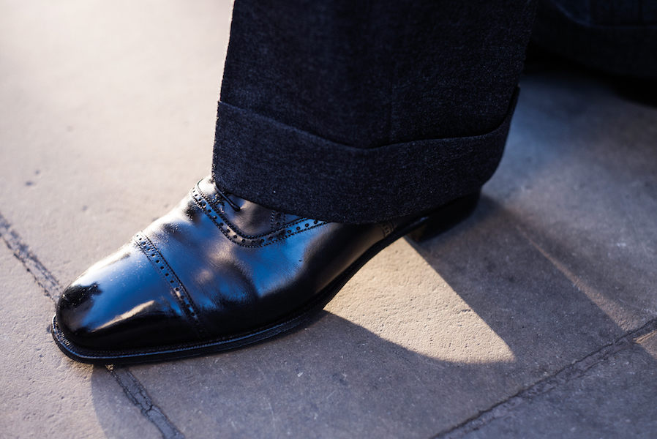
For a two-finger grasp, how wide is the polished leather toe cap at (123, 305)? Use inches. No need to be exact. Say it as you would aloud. three inches
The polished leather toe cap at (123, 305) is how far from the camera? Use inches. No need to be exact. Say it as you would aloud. twenty inches
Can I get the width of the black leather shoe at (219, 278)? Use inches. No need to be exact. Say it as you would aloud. four inches
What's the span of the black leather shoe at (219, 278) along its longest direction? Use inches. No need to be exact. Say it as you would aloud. eleven inches
